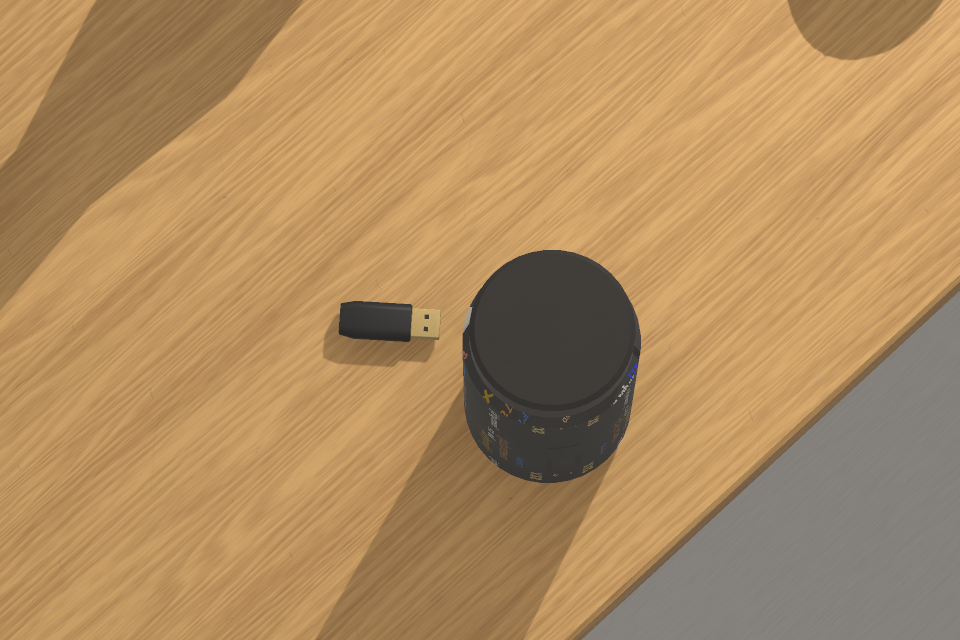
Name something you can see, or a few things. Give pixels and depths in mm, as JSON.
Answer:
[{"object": "jar", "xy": [550, 366], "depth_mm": 1465}]

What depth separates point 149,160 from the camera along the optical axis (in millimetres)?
1621

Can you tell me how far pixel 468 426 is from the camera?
62.43 inches

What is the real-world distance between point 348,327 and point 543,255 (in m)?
0.14

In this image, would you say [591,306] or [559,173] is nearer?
[591,306]

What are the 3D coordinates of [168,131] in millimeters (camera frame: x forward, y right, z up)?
(1624, -132, 80)

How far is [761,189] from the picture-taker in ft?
5.30

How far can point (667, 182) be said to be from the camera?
63.68 inches

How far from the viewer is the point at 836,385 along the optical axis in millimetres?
1596

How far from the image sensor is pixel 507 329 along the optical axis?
1.47 m

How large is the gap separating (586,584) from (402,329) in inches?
5.13

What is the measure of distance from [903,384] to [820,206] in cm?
76.4

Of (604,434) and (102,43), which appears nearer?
(604,434)

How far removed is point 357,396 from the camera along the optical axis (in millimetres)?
1596

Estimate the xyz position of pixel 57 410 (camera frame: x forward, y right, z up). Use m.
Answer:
(1.594, -0.175, -0.038)

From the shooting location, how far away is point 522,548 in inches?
62.19

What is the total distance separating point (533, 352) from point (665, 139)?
0.618 feet
